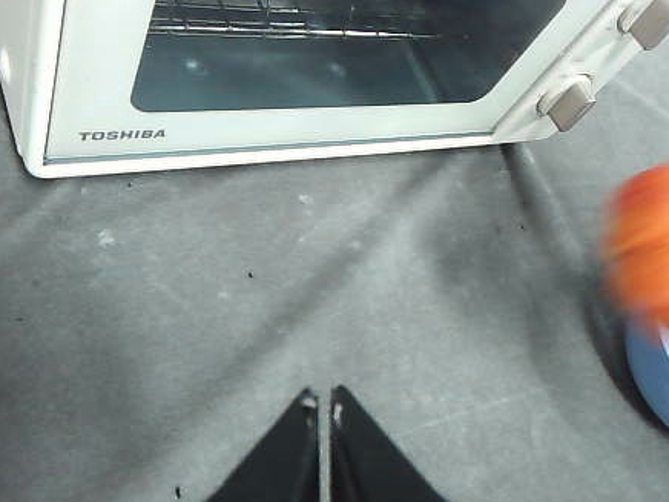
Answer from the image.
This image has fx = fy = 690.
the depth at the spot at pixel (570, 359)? 44.9 centimeters
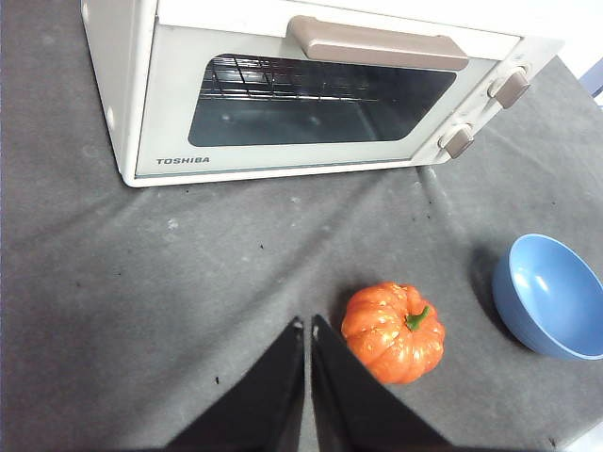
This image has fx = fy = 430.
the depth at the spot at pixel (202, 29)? 23.7 centimeters
